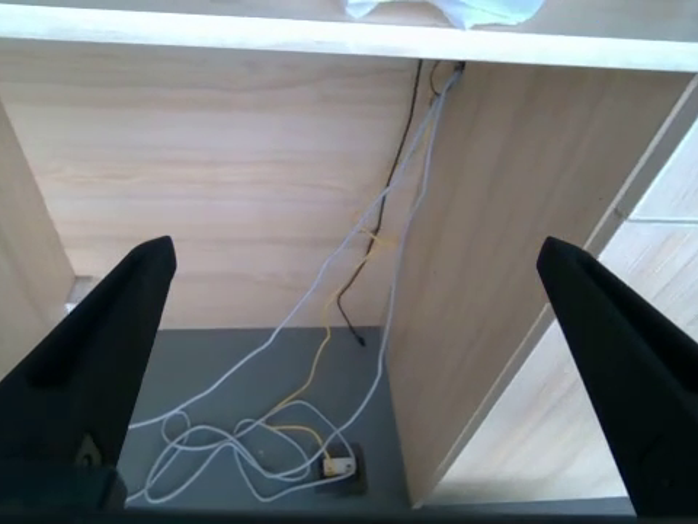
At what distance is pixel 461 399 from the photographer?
762 millimetres

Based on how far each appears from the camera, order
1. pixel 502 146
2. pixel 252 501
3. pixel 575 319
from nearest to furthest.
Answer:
pixel 575 319 → pixel 502 146 → pixel 252 501

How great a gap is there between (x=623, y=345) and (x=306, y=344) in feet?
3.804

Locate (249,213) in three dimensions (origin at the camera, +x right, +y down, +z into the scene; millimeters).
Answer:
(-201, -97, 991)

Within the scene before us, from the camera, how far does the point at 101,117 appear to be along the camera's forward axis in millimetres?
819

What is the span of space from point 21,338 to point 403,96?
789 mm

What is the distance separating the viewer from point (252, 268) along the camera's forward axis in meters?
1.103

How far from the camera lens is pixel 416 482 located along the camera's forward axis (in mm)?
980

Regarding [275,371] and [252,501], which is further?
[275,371]

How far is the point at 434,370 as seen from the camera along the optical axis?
2.898 feet

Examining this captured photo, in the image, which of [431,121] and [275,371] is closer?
[431,121]

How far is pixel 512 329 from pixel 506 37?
15.87 inches

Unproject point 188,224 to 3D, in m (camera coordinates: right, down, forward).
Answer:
(-0.329, -0.075, 1.000)

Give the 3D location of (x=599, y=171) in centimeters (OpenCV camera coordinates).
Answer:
(22.9, -8.2, 46.0)

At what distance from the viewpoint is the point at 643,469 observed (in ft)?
0.304

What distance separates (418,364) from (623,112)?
2.100 ft

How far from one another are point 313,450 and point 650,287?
0.793 meters

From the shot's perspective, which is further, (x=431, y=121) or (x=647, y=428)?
(x=431, y=121)

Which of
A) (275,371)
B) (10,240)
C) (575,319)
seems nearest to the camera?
(575,319)

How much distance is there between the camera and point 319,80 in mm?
811

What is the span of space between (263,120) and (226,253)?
0.337m

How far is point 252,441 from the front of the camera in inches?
42.14

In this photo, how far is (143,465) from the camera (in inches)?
40.05
